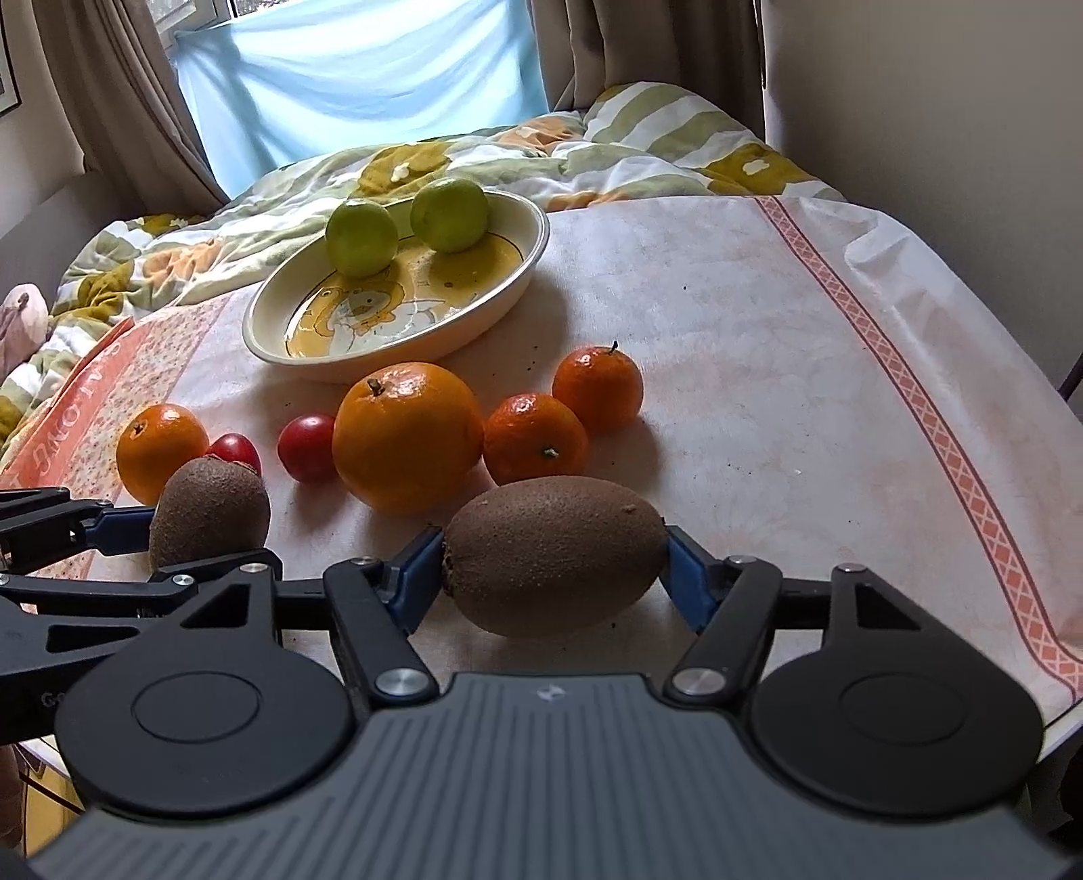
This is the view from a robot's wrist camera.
Q1. Exceeds 10cm in width: the plain kiwi seen at 554,552?
[A] Yes
[B] No
A1. B

Q2. ok so the tablecloth seen at 778,380 and the plain kiwi seen at 554,552, which one is further away from the camera in this shot
[A] the plain kiwi
[B] the tablecloth
A2. B

Q3. Could you work out the distance between the plain kiwi seen at 554,552 and the tablecloth seen at 778,380?
[A] 34cm
[B] 16cm
[C] 7cm
A3. B

